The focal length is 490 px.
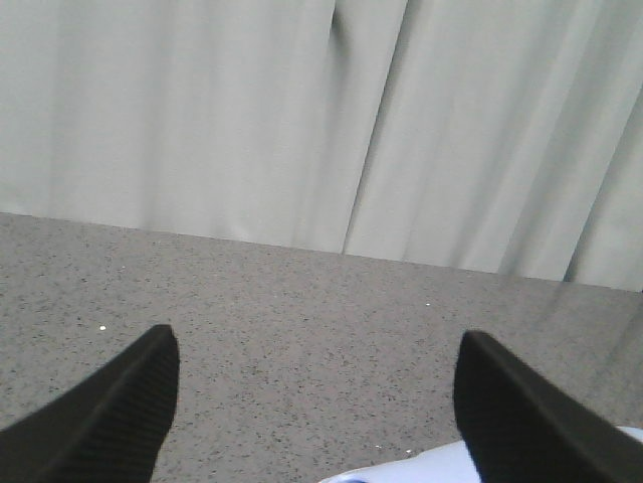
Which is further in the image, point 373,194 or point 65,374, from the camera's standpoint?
point 373,194

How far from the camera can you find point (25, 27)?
1.512 ft

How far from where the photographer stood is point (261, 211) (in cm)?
61.9

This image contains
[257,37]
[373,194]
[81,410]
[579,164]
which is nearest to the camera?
[81,410]

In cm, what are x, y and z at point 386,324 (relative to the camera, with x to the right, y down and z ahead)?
(7.0, 11.2, 53.9)

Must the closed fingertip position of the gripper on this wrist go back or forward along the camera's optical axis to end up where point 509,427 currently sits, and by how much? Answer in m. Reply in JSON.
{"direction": "back", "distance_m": 0.026}

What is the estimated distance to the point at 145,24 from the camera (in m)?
0.50

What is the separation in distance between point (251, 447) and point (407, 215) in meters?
0.40

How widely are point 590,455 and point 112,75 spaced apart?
0.53m

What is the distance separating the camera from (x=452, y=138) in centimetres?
66.7

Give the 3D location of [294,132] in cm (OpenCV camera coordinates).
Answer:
(-3.2, -10.5, 58.4)

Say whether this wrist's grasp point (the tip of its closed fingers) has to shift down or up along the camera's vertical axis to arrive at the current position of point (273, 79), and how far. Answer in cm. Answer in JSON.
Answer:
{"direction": "up", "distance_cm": 19.1}

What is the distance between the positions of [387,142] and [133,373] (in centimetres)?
55.4

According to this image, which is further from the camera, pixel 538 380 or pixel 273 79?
pixel 273 79

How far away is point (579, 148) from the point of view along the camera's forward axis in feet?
2.32

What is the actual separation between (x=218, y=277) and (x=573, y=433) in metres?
0.48

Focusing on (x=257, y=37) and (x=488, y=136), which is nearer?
(x=257, y=37)

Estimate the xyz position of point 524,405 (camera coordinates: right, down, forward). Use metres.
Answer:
(0.034, 0.031, 0.085)

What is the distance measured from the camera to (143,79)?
0.52 meters

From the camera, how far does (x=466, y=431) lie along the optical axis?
10.9cm

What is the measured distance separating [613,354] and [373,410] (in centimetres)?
38.0

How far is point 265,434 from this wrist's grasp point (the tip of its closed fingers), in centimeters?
27.6

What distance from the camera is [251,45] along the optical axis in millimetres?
540

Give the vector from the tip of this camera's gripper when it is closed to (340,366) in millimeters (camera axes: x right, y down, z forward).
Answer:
(17, 100, 336)

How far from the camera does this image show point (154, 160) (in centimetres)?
56.9

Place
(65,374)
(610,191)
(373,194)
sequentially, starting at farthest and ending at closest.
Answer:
(610,191) → (373,194) → (65,374)

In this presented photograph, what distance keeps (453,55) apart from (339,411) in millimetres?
424
